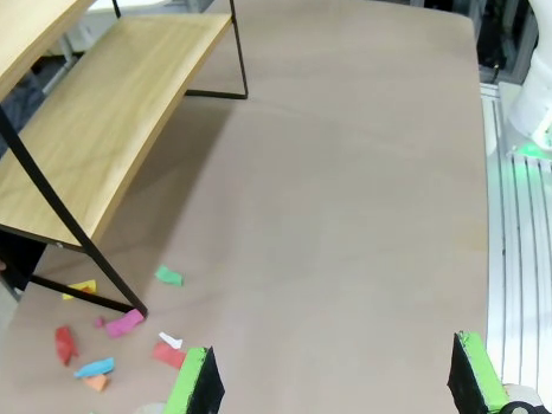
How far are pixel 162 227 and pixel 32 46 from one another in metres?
0.344

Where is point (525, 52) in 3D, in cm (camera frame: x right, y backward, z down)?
(121.0, -176.9, -77.5)

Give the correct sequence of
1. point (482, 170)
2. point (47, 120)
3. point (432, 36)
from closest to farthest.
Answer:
point (47, 120), point (482, 170), point (432, 36)

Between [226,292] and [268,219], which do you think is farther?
[268,219]

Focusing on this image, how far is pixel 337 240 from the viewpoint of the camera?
0.534 meters

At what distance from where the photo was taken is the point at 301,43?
809 mm

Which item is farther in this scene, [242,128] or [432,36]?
[432,36]

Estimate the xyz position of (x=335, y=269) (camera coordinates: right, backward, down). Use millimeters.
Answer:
(72, -511, 75)

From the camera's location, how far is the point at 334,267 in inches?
20.13

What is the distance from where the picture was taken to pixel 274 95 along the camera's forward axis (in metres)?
0.715

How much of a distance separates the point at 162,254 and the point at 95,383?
187 millimetres

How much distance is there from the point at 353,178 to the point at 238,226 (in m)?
0.173

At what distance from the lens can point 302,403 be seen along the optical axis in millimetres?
419

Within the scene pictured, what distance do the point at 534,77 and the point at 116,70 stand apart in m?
0.748

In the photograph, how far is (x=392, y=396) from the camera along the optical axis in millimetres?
412

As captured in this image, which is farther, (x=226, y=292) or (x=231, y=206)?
(x=231, y=206)

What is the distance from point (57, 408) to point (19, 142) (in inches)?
13.37

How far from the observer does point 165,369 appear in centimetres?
45.2

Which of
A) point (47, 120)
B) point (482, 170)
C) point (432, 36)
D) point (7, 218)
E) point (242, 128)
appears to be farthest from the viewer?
point (432, 36)

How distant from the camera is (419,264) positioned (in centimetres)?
50.3

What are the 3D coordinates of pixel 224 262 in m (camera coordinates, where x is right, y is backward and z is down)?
(-0.065, -0.530, 0.068)

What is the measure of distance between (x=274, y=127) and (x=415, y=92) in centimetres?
25.3

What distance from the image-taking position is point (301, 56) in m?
0.782
